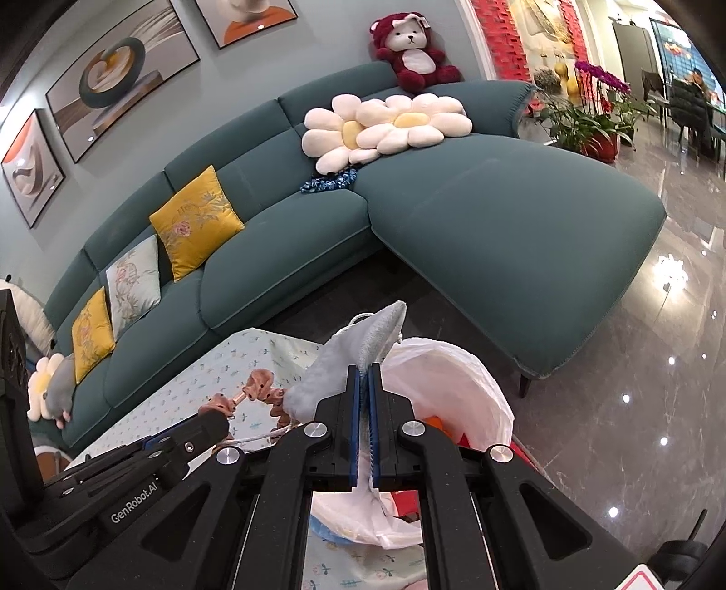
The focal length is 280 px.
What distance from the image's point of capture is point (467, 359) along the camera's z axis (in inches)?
12.19

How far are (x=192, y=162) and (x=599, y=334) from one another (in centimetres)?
190.6

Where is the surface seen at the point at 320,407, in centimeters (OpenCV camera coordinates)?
(-1.6, 3.6, 9.5)

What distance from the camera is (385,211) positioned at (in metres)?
0.835

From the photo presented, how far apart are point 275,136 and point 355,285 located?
2.971 ft

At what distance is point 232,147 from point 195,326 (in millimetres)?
936

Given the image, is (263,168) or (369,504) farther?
(263,168)

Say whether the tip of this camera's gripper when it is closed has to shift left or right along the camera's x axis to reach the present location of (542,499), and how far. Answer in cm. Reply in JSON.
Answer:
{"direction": "right", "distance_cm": 4.3}

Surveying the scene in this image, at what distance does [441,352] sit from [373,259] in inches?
40.25

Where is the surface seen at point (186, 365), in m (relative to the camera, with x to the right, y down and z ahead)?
(-0.679, 0.227, 0.904)

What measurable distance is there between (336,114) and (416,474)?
151.9 centimetres

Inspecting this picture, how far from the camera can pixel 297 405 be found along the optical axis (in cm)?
13.6

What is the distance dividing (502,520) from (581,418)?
2.595ft

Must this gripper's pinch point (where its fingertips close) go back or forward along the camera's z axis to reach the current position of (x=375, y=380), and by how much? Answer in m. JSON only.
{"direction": "back", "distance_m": 0.019}

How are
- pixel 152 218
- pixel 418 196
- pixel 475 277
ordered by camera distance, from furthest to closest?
pixel 152 218
pixel 418 196
pixel 475 277

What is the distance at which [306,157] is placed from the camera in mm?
1250

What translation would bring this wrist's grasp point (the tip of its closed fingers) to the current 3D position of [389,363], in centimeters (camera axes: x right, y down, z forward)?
(3.1, 4.0, 23.9)

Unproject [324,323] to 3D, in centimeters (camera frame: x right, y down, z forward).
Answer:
(-16.9, 7.4, 116.2)

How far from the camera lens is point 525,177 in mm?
623

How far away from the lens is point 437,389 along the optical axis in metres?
0.388

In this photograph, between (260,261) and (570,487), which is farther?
(260,261)

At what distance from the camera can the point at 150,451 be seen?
77 millimetres

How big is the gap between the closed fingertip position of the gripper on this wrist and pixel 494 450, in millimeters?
73

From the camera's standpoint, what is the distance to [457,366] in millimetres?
323

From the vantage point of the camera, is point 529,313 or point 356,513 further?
point 529,313

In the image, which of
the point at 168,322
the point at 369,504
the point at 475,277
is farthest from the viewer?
the point at 168,322

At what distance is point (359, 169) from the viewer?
3.710ft
